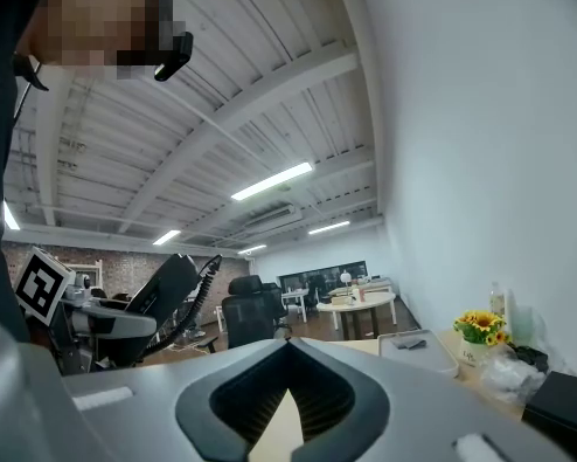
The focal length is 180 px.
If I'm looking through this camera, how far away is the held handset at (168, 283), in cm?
20.6 cm
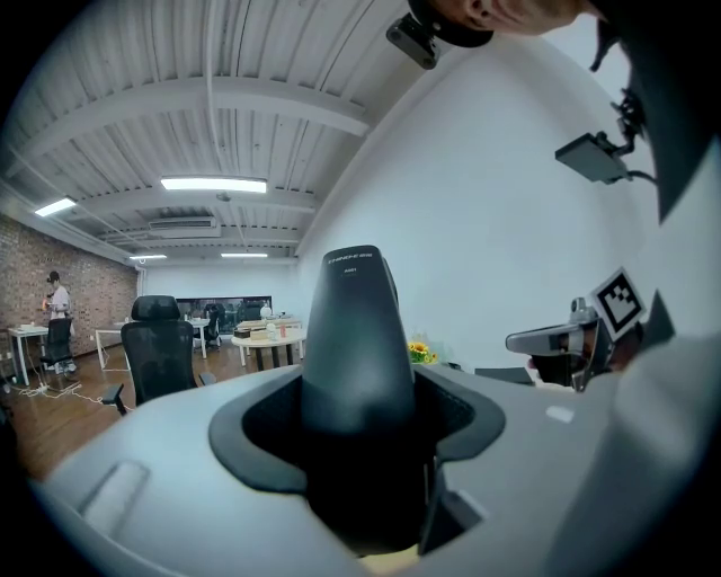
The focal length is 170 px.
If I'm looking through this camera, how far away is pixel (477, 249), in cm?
71.7 cm
